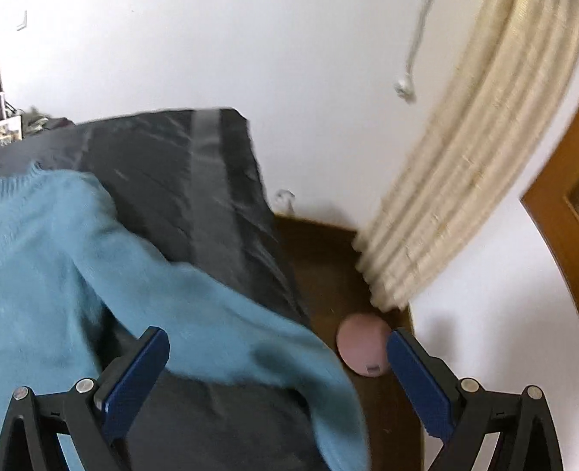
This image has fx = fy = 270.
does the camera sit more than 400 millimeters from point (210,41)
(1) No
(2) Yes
2
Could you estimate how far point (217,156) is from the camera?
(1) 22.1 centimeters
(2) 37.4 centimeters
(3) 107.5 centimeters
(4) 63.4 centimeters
2
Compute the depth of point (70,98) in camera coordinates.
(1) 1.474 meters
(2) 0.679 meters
2
